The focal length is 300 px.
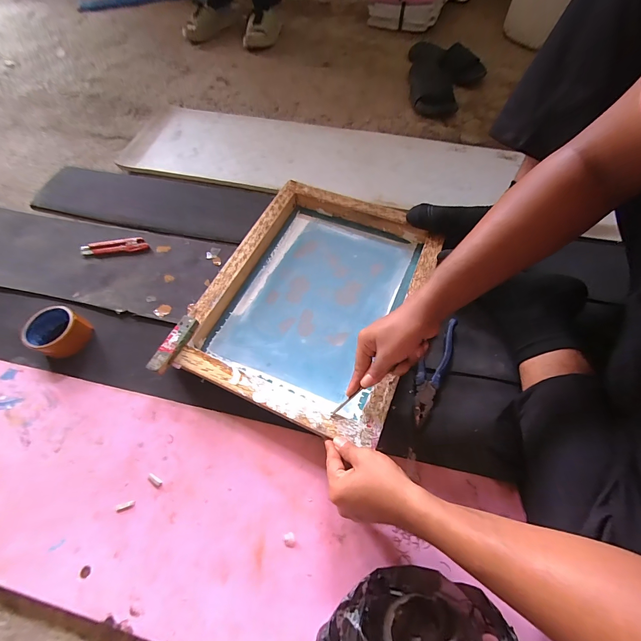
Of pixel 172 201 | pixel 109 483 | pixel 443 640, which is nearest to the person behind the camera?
pixel 443 640

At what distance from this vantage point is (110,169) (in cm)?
78.6

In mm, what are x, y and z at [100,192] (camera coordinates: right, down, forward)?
(-536, -311, 737)

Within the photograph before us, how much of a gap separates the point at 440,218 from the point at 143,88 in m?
1.096

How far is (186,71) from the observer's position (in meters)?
1.049

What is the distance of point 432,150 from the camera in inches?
30.32

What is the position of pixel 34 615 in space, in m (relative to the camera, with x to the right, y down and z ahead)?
(-0.368, 0.380, 0.389)

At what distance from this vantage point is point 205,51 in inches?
43.67

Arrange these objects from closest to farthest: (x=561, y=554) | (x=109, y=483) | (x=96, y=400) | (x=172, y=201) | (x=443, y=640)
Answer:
(x=561, y=554), (x=443, y=640), (x=109, y=483), (x=96, y=400), (x=172, y=201)

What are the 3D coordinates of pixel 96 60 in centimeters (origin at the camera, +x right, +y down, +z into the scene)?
(-80.6, -93.5, 108.9)

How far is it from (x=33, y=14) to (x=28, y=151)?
1338 millimetres

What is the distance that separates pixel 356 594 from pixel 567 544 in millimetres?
231

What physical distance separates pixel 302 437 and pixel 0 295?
68.0cm

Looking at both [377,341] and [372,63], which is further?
[372,63]

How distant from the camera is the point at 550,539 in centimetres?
28.6

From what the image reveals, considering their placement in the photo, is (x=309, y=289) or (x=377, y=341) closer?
(x=377, y=341)

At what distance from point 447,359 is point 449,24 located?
1.363 m

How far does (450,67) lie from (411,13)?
32.5 cm

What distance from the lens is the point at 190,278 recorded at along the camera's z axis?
0.616 m

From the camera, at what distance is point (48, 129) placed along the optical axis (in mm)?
862

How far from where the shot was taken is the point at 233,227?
2.309 feet

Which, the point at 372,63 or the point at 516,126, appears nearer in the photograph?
the point at 516,126

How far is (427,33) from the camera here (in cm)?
109.8
